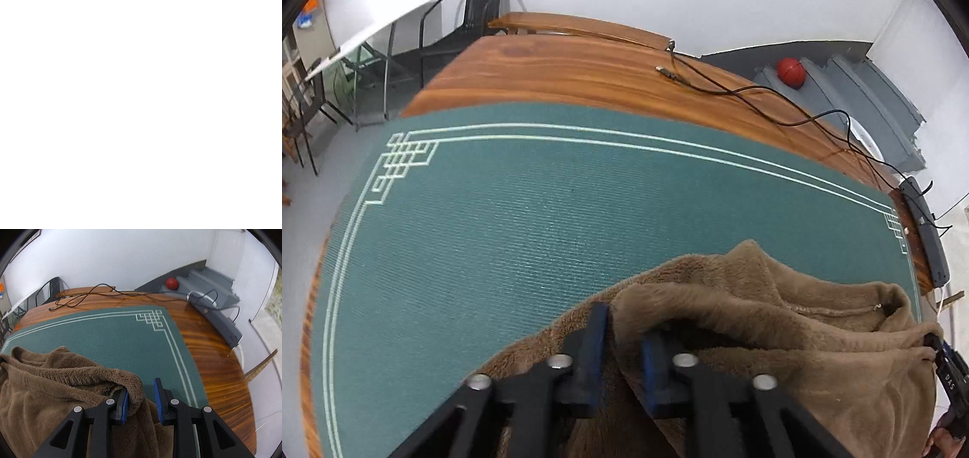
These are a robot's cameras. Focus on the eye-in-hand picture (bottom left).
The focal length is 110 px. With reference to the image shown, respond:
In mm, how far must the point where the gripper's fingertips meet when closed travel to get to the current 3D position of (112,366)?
76

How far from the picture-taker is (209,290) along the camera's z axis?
3.175 ft

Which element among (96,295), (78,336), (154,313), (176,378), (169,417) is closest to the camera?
(169,417)

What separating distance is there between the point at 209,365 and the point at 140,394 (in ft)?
0.600

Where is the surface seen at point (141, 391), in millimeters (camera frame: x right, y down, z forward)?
(-1, 36, 96)

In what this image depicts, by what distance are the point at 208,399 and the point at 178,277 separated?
177.8 centimetres

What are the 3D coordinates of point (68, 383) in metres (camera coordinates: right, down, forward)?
(-0.093, 0.040, 0.111)

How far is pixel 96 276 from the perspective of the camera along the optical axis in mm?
1236

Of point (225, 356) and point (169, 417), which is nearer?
point (169, 417)

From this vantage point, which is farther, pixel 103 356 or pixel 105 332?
pixel 105 332

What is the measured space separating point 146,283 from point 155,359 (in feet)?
5.461

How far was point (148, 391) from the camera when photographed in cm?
16.2

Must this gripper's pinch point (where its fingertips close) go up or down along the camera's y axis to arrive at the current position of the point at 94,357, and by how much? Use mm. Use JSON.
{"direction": "up", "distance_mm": 26}

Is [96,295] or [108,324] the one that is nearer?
[108,324]

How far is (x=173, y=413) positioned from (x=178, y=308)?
0.344 m

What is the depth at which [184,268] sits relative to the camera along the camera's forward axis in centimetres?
125.1

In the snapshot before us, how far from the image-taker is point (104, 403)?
2.78 inches

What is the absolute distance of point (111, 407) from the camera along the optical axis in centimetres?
6.8

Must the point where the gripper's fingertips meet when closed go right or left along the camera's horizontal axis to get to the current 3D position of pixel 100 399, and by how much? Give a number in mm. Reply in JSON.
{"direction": "left", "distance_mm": 48}

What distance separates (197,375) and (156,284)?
1725 millimetres

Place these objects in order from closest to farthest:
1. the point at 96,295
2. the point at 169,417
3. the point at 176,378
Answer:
the point at 169,417, the point at 176,378, the point at 96,295

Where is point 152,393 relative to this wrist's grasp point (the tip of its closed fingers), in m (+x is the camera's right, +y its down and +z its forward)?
(0.015, 0.027, 0.031)

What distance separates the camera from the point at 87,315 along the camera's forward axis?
0.270 metres

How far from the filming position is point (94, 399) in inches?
4.14

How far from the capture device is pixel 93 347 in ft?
0.670

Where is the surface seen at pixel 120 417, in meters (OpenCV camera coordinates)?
(-0.014, 0.043, 0.062)

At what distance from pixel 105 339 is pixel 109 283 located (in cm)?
160.2
